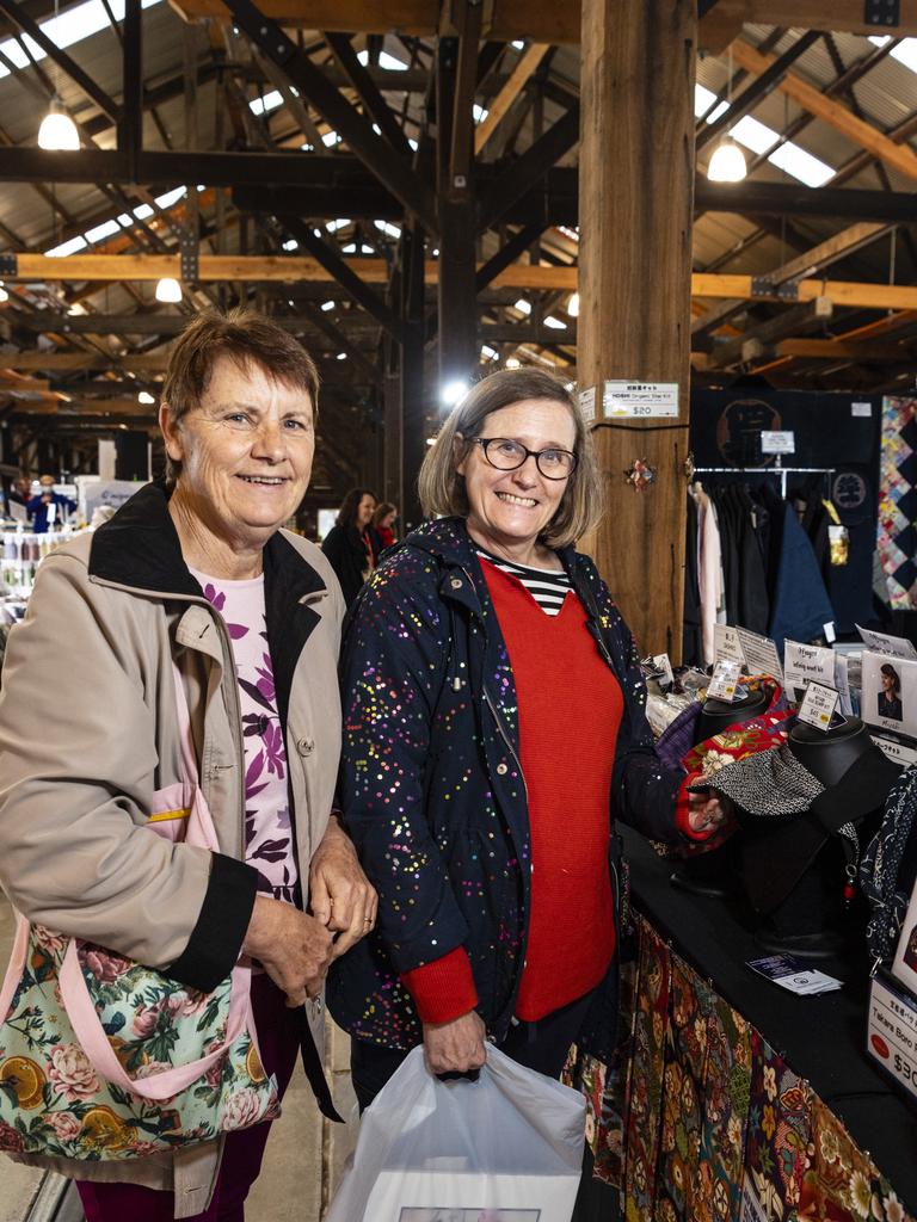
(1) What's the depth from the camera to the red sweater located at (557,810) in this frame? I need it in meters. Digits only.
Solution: 1.70
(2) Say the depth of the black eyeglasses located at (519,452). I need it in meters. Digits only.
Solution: 1.75
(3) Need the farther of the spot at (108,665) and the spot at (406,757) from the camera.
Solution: spot at (406,757)
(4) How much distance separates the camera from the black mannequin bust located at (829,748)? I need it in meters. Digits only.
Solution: 1.56
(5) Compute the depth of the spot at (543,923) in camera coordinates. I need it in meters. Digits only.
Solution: 1.70
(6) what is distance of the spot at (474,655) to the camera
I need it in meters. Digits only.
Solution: 1.67
